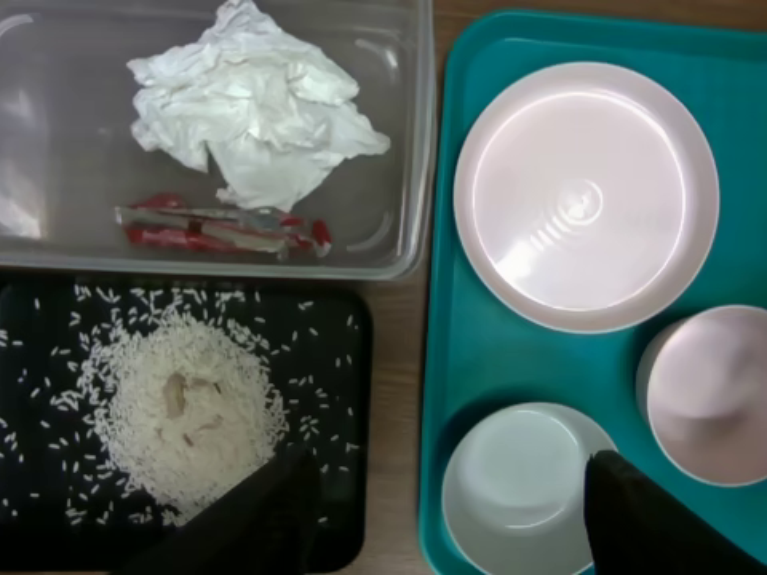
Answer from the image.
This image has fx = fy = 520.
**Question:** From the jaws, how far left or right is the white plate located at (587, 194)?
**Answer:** 3.8 inches to the right

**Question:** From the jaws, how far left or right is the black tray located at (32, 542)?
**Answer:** 11.4 inches to the left

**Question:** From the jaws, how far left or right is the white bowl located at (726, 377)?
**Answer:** 7.7 inches to the right

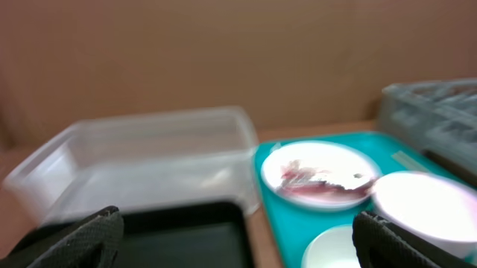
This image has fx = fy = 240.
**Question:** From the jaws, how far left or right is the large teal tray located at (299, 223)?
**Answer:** 3.3 inches to the right

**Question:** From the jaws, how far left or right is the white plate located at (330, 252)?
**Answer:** 4.0 inches to the right

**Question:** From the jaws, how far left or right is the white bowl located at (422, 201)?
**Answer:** 9.8 inches to the right

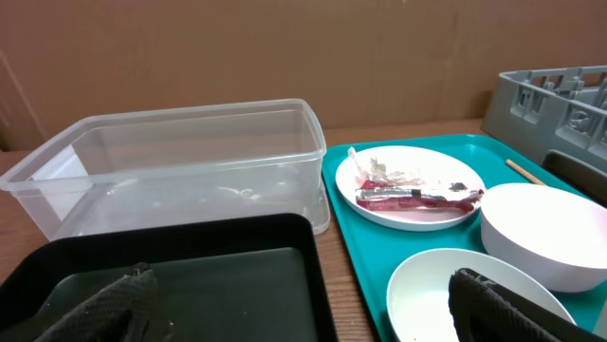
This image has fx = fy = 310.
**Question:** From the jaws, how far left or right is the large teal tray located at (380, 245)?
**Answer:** 3.3 inches to the right

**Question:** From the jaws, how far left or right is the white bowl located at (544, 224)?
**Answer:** 10.0 inches to the right

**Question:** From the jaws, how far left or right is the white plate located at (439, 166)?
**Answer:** 7.8 inches to the right

